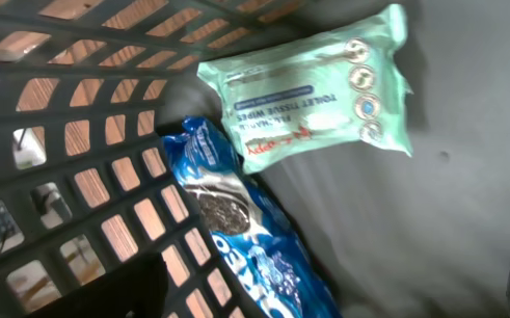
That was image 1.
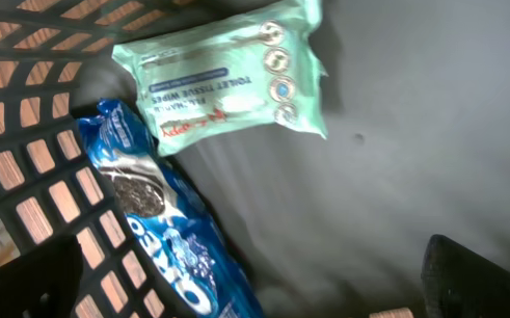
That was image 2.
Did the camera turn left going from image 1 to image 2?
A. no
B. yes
A
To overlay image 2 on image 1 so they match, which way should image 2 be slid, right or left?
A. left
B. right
B
